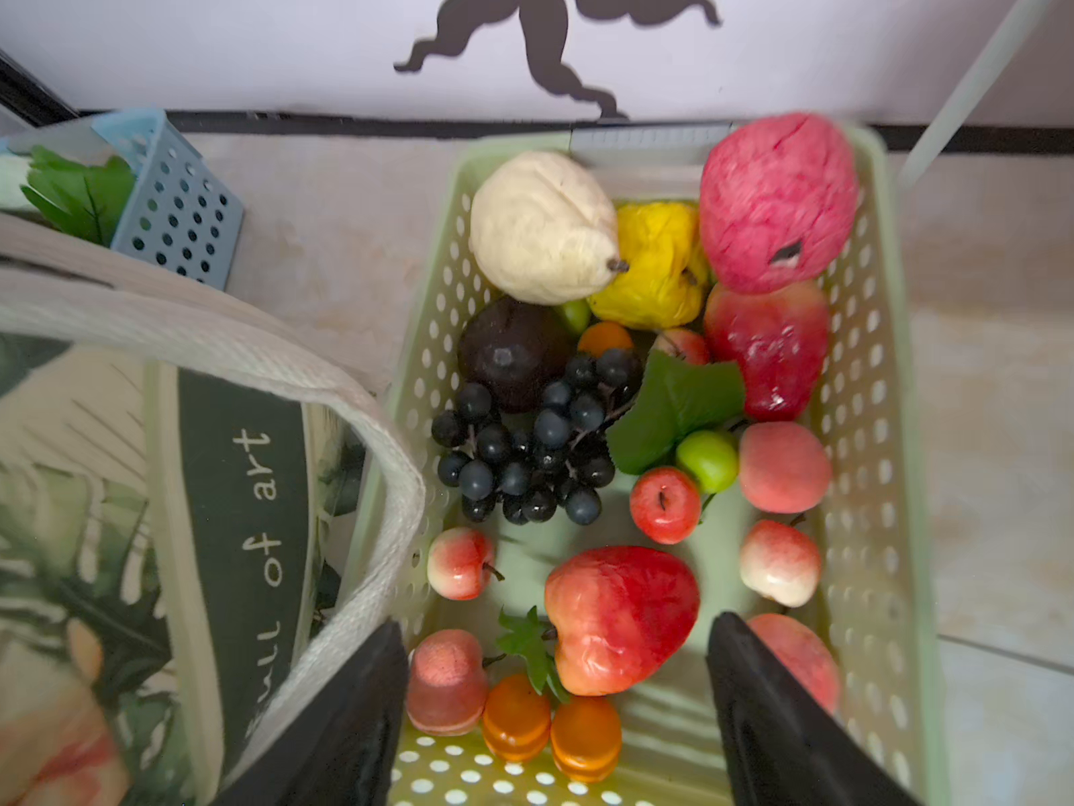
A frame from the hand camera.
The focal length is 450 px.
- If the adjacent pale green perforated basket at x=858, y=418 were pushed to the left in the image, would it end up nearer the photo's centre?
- yes
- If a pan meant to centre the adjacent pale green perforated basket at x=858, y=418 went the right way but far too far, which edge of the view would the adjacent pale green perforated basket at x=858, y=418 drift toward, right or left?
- left
